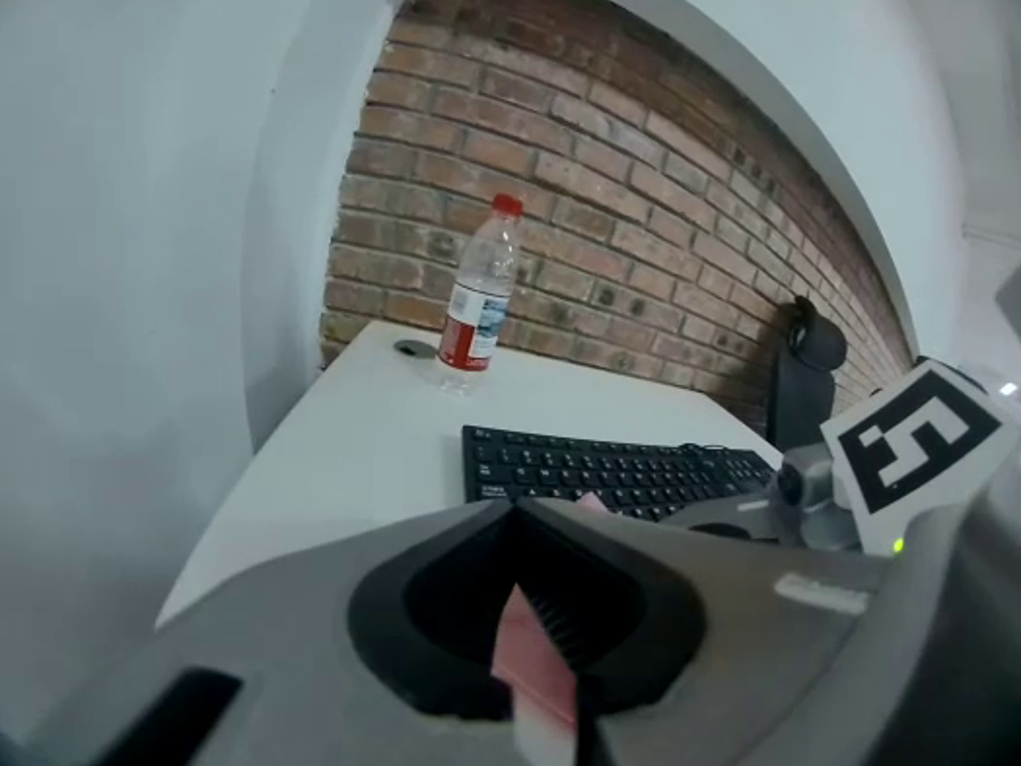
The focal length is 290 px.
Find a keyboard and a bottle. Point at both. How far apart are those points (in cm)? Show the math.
Keyboard: at (615, 467), depth ≈ 24.1 cm
Bottle: at (477, 310), depth ≈ 30.0 cm
Gap across the image ≈ 19.4 cm
Depth gap = 30.0 - 24.1 = 5.9 cm
Total distance = √(gap across the image² + depth gap²) = √(19.4² + 5.9²) = 20.3 cm
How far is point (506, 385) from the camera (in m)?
0.404
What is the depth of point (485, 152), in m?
0.419
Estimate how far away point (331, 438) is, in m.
0.216
